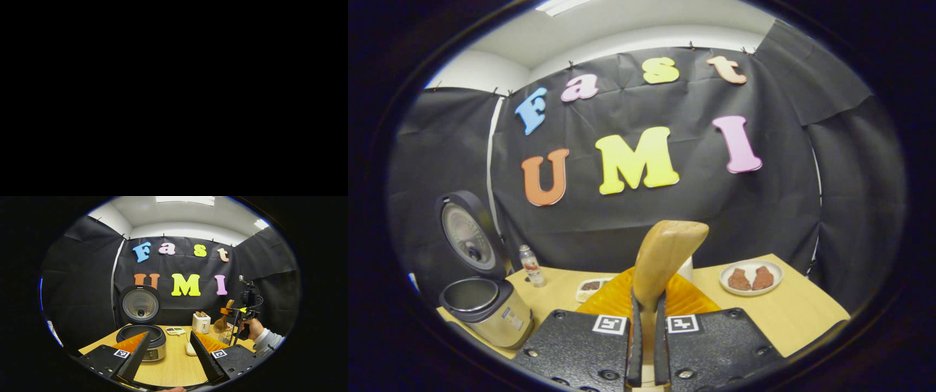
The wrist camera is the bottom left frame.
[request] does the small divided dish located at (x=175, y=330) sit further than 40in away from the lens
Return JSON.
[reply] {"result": false}
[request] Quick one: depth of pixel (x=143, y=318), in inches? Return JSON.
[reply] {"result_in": 17.1}
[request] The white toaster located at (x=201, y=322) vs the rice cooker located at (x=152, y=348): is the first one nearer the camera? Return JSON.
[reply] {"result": false}
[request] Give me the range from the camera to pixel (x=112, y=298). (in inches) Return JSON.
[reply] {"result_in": 34.8}
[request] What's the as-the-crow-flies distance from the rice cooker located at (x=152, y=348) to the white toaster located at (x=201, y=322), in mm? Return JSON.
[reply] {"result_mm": 447}
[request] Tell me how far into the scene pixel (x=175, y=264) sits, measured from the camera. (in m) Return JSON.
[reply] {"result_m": 0.965}
